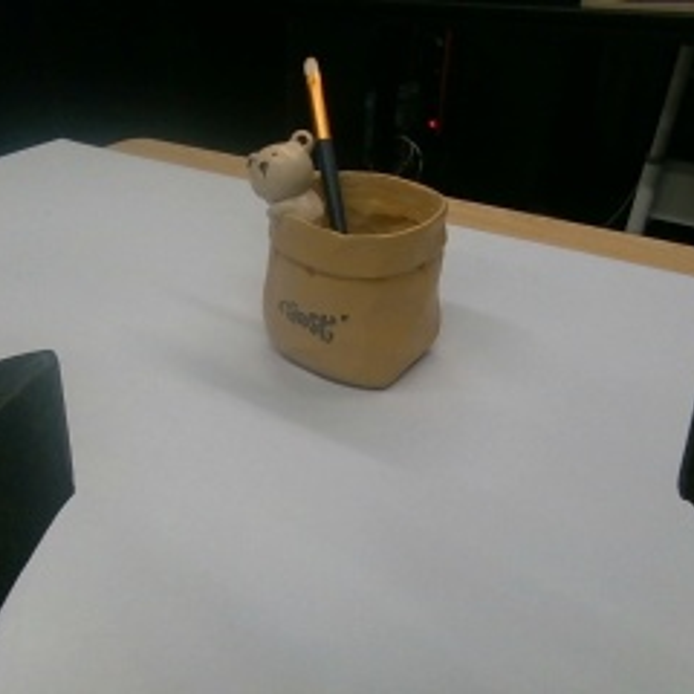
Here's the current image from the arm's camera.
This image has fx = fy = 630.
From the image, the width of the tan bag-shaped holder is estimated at 75 millimetres.
